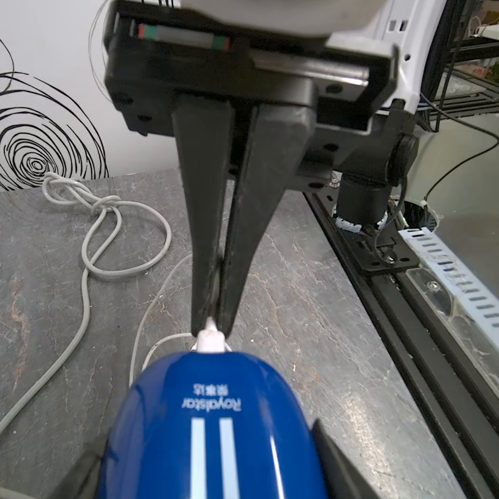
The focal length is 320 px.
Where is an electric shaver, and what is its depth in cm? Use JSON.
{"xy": [216, 472], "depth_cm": 6.7}
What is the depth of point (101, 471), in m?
0.077
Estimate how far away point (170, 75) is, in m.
0.104
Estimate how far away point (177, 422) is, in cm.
7.4
